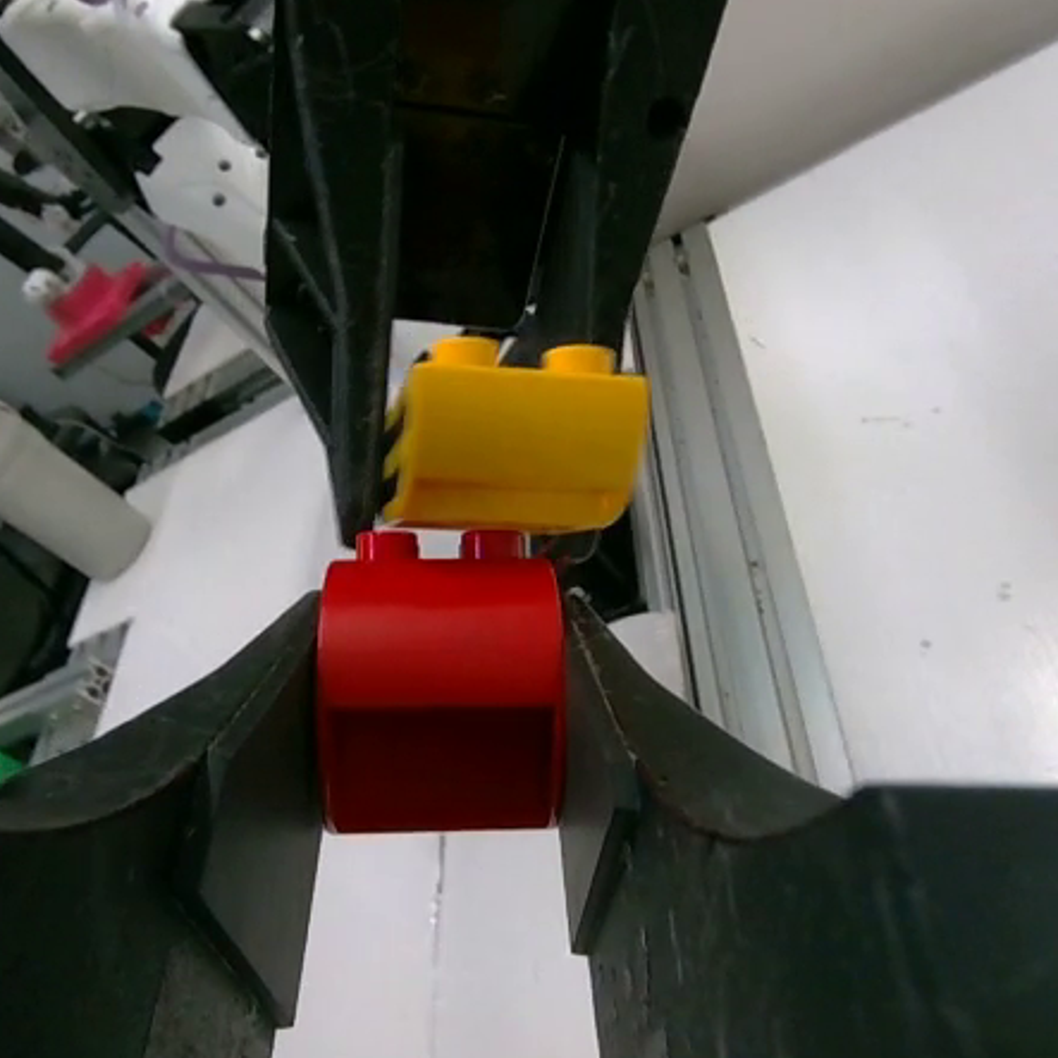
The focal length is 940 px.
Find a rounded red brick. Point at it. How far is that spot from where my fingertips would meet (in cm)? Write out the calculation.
Where the fingertips would meet: at (445, 615), depth ≈ 14.9 cm
Rounded red brick: at (445, 681), depth ≈ 12.0 cm
Ahead = object depth − fingertip depth = 12.0 − 14.9 = -2.9 cm
Right of the fingertips ≈ 0.1 cm
Down from the fingertips ≈ 0.5 cm
Total distance = √(ahead² + right² + down²) = √((-2.9)² + 0.1² + 0.5²) = 2.9 cm
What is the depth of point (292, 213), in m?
0.196
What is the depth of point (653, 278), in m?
0.721
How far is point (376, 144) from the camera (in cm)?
16.2
